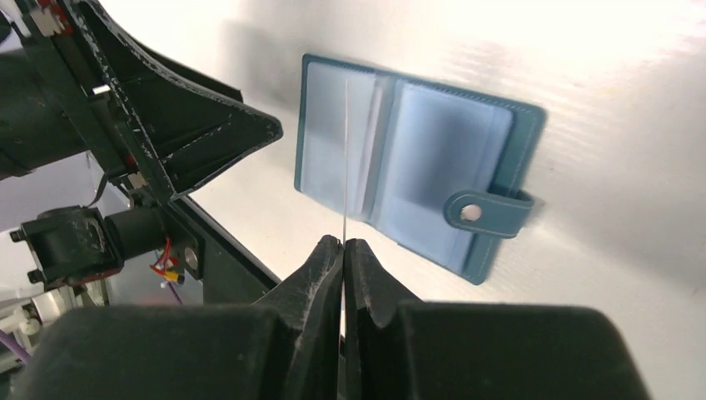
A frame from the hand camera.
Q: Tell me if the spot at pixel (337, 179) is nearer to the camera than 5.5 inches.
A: No
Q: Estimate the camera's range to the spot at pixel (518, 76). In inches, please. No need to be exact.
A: About 7 inches
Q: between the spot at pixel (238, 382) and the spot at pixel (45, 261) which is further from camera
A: The spot at pixel (45, 261)
